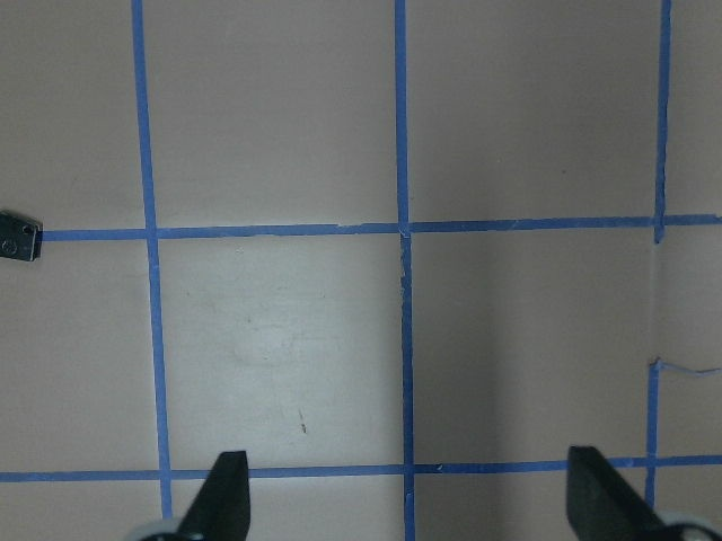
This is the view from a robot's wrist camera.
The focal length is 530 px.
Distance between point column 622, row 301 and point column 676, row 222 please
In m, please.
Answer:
0.090
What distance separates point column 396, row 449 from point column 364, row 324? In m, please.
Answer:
0.131
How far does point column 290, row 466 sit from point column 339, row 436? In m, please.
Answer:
0.058
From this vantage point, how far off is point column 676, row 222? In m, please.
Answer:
0.502
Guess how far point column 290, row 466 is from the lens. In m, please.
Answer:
0.528
